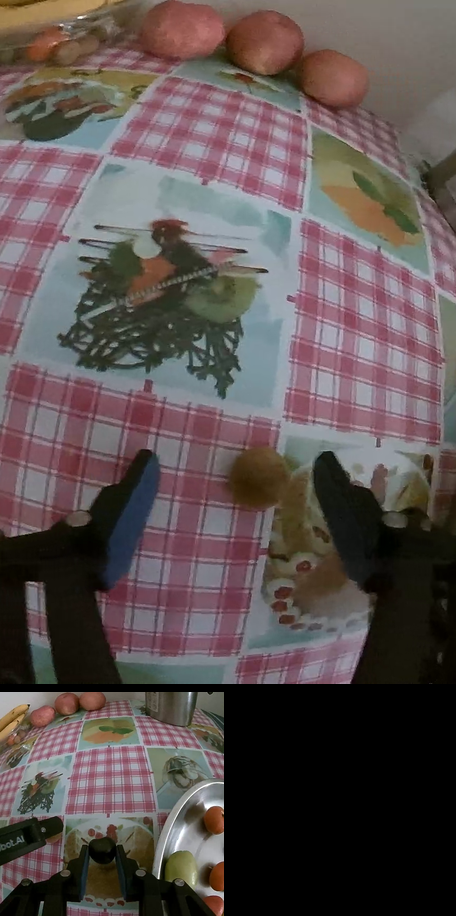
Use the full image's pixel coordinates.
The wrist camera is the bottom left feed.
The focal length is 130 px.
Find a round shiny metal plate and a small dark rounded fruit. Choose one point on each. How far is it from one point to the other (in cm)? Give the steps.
Round shiny metal plate: at (184, 805), depth ≈ 11.8 cm
Small dark rounded fruit: at (102, 850), depth ≈ 11.0 cm
Offset in the image plane ≈ 9.7 cm
Depth offset = 11.8 - 11.0 = 0.8 cm
Distance = sqrt(offset in the image plane^2 + depth offset^2) = sqrt(9.7^2 + 0.8^2) = 9.7 cm
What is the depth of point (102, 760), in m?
0.197
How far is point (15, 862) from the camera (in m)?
0.167
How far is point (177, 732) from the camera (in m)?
0.193
